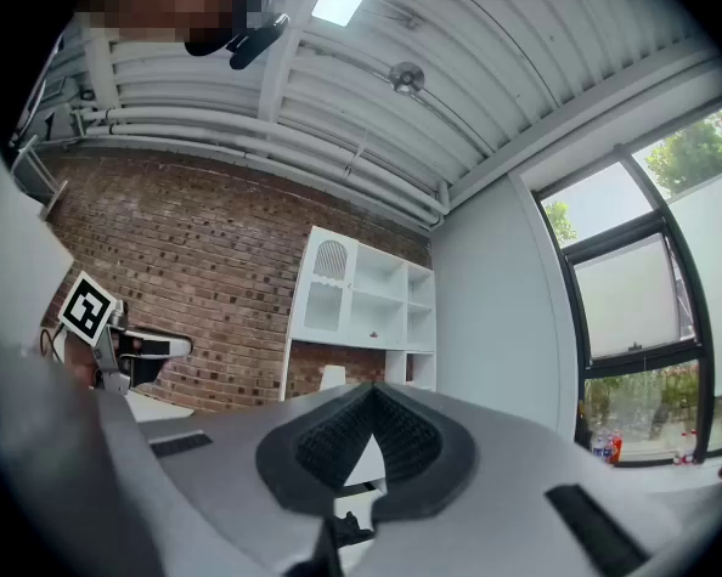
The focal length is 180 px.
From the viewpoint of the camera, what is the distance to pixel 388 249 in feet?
5.685

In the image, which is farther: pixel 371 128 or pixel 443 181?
pixel 443 181

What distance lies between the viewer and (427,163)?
60.69 inches

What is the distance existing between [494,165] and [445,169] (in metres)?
0.488

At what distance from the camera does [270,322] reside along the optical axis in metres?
1.127

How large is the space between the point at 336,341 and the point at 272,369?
1.628 ft

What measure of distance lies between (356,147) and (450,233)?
1272 mm

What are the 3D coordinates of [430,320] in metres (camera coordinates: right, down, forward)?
(0.541, 0.246, 1.348)

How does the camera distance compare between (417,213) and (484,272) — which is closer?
(484,272)

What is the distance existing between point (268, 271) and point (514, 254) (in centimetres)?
180.0

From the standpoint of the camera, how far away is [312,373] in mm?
1145

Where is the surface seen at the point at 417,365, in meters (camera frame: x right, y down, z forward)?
(0.440, 0.606, 1.339)

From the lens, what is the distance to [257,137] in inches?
48.24

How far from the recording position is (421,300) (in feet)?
4.876

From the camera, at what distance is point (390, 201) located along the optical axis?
1559mm

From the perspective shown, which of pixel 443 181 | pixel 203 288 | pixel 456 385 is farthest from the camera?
pixel 443 181

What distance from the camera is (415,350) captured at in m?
1.176

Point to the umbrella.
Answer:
(350, 532)
